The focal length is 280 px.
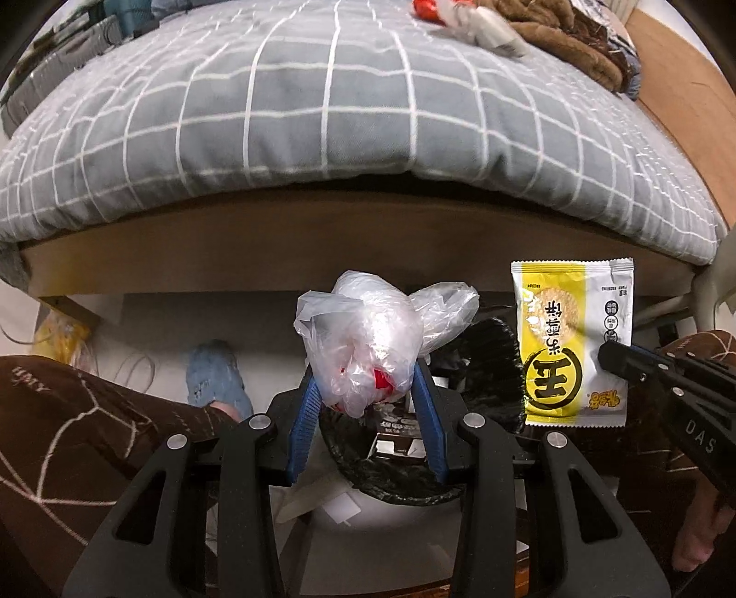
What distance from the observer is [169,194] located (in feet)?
0.512

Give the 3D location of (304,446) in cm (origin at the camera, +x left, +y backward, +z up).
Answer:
(1.9, -7.9, -4.5)

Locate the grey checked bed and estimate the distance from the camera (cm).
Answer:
(321, 115), 13.2 cm

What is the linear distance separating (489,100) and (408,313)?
0.508 ft

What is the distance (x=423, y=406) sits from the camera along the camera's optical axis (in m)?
0.092

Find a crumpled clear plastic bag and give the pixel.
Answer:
[368, 331]

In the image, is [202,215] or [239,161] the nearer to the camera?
[239,161]

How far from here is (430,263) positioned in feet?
1.012

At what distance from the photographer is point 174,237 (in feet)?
0.720

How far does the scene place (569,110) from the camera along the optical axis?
0.150 m

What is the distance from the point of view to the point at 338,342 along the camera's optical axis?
10.5 cm

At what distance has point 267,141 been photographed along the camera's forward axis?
0.454 ft

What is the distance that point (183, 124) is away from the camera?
0.125m

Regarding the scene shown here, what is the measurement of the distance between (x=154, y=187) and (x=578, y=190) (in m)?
0.318

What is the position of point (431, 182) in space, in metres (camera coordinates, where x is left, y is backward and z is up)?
(-0.054, -0.213, 0.098)

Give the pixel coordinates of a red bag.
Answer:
(425, 5)

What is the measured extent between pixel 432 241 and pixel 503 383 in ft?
0.801

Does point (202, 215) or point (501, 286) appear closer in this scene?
point (202, 215)

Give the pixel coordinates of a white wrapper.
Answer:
(487,27)

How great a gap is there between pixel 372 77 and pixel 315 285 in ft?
0.831

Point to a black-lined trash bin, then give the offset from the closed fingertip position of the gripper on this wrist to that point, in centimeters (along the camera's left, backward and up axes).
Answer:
[414,479], offset (-6.5, -18.9, -19.9)

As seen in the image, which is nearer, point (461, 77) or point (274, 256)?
point (461, 77)
